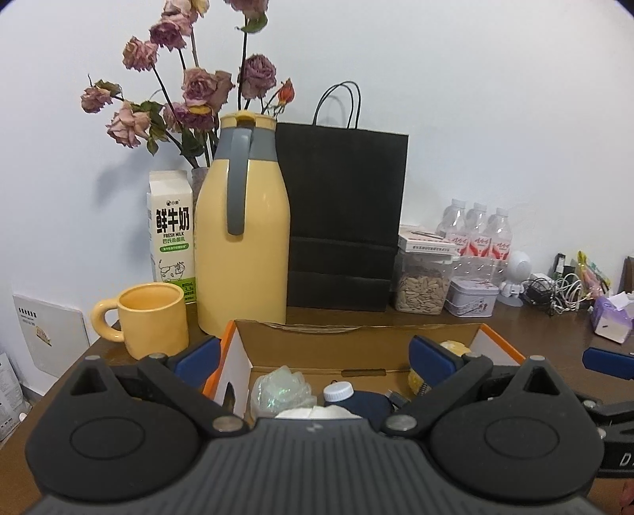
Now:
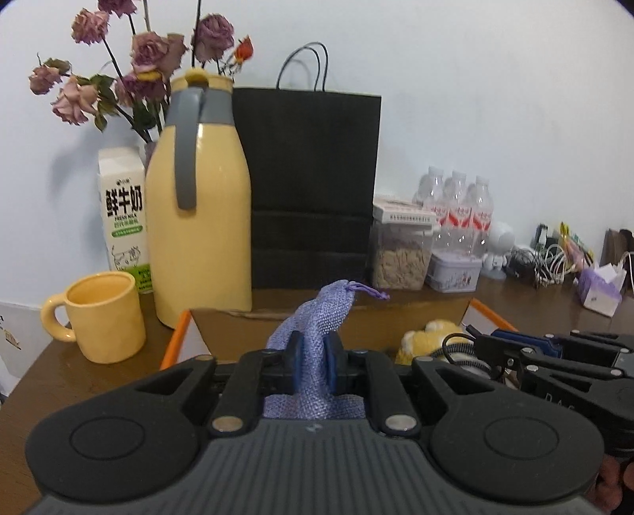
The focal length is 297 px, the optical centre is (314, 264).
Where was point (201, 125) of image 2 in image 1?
[249, 161]
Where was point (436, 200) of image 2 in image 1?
[458, 230]
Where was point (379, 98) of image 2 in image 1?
[406, 136]
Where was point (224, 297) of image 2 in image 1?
[262, 312]
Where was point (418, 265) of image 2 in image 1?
[437, 291]
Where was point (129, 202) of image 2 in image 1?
[177, 222]
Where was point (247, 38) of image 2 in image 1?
[288, 81]
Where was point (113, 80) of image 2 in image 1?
[162, 106]
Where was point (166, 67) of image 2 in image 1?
[215, 102]
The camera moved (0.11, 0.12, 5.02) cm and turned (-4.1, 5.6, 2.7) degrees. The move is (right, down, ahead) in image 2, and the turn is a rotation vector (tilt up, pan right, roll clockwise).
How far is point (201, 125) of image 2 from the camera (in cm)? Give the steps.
In image 1: (249, 161)
Lens distortion: too large to triangulate
Depth: about 28.5 cm
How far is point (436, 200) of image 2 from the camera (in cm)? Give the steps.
In image 1: (458, 230)
Lens distortion: too large to triangulate
Depth: about 57.0 cm
